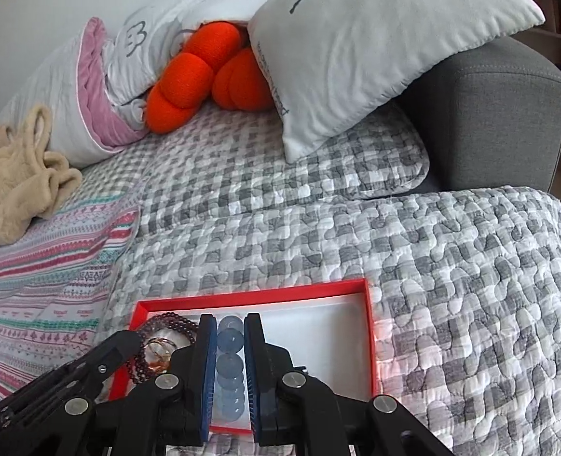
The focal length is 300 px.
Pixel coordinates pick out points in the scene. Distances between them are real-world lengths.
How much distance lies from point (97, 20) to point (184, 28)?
1.464ft

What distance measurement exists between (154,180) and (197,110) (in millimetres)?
270

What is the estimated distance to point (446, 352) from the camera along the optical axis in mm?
180

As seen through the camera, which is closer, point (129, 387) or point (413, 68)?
point (129, 387)

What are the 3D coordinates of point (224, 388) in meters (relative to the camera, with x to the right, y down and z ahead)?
(-0.022, 0.066, 0.108)

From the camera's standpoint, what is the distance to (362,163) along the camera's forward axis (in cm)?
36.4

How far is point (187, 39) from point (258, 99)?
27.4cm

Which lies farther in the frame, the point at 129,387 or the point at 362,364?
the point at 129,387

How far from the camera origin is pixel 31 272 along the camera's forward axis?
1.718 ft

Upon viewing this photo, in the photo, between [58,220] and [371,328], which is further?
[58,220]

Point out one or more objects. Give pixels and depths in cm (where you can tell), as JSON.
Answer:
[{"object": "quilt", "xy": [458, 269], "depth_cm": 22.0}, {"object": "pale blue bead bracelet", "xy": [228, 367]}, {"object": "red tray", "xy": [370, 338], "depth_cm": 15.7}]

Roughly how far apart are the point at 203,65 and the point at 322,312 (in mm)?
585

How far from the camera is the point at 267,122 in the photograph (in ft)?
1.742

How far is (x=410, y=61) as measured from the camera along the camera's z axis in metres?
0.257

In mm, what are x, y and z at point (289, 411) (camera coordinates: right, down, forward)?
(4, 48, 68)

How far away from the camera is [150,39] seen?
2.068 ft

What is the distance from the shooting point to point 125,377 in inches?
7.11

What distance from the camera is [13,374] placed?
319 mm
